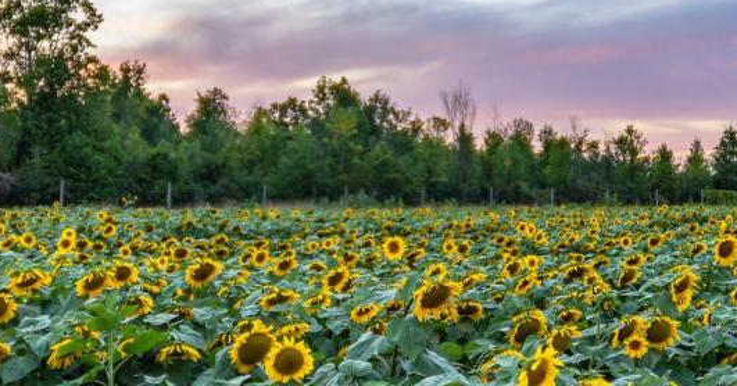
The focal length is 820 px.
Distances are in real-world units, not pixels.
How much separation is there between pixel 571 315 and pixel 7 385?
211 centimetres

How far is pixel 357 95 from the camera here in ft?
194

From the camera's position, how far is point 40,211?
13.6 meters

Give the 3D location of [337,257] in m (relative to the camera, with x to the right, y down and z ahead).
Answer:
(-0.19, 0.41, 5.24)

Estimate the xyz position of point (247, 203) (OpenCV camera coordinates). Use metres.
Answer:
(-4.14, 0.35, 28.23)

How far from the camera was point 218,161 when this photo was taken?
4251 centimetres

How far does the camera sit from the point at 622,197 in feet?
153

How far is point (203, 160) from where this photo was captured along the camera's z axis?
138ft

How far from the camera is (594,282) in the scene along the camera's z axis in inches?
153

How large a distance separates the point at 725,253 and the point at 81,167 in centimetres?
3486

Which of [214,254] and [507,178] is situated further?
[507,178]

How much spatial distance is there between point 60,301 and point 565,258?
3608 millimetres

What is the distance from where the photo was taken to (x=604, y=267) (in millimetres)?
4956

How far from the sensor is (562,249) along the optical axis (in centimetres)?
712

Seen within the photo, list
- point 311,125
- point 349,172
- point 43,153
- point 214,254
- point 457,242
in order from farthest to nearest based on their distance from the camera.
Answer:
1. point 311,125
2. point 349,172
3. point 43,153
4. point 457,242
5. point 214,254

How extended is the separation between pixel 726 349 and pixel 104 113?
41693 millimetres

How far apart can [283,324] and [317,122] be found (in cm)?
5641

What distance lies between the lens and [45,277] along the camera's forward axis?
3502 mm

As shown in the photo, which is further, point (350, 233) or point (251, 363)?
point (350, 233)

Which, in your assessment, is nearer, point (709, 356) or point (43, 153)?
point (709, 356)

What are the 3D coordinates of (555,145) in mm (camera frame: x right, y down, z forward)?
(12301, -3142, 53353)

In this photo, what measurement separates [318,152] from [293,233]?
35.7 meters

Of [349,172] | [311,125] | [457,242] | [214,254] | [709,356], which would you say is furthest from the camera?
[311,125]
